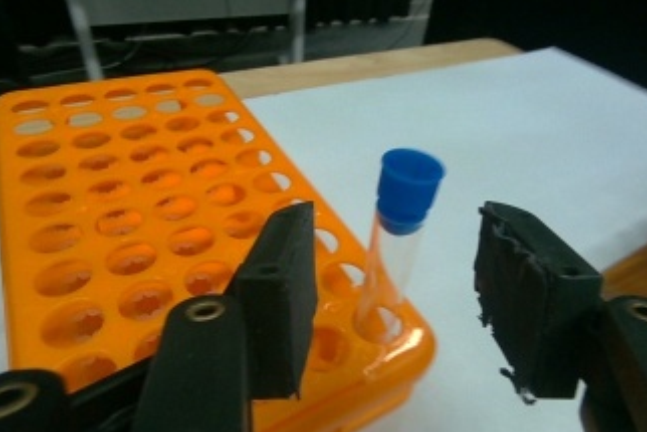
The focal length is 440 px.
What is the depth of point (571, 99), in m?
0.46
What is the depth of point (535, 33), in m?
1.13
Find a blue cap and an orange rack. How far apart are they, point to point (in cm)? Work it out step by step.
Blue cap: at (412, 169), depth ~ 11.1 cm
Orange rack: at (145, 175), depth ~ 20.2 cm
Offset in the image plane ~ 11.3 cm
Depth offset = 20.2 - 11.1 = 9.1 cm
Straight-line distance = sqrt(offset in the image plane**2 + depth offset**2) = sqrt(11.3**2 + 9.1**2) = 14.5 cm
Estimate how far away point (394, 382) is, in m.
0.15
